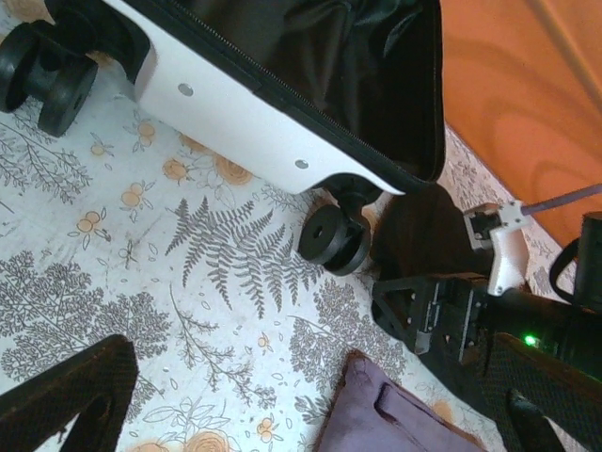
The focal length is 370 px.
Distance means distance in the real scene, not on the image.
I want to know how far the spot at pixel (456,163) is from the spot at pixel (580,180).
0.27 m
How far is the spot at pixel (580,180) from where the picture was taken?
0.66 m
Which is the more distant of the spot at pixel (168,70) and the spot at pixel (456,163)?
the spot at pixel (456,163)
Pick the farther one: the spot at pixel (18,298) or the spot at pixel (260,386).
the spot at pixel (260,386)
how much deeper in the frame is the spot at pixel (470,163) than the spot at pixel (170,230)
0.34 m
